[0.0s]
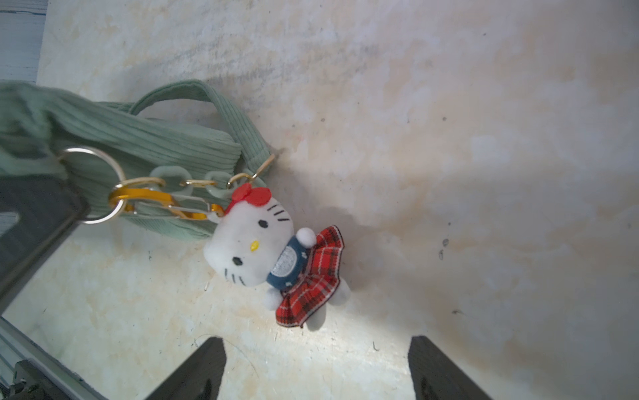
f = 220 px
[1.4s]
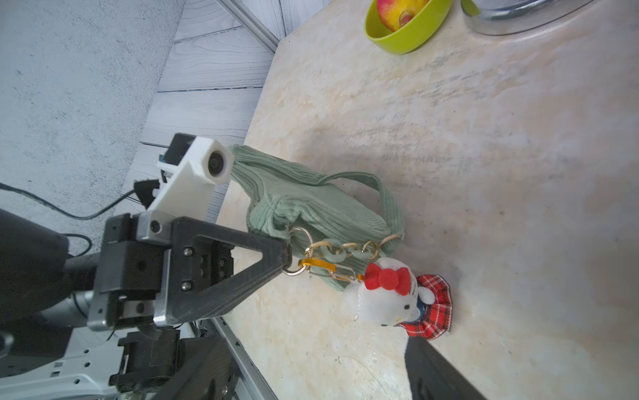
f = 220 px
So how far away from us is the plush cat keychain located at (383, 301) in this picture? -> 152 millimeters
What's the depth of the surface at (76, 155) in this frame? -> 471 millimeters
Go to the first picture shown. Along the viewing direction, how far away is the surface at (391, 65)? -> 146 millimeters
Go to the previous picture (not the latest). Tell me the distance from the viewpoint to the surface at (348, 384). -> 143 millimeters
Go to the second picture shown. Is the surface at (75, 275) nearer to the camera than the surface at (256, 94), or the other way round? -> The surface at (75, 275)
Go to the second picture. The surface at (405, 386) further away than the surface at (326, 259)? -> Yes
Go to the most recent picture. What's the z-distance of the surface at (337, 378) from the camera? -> 250 millimeters
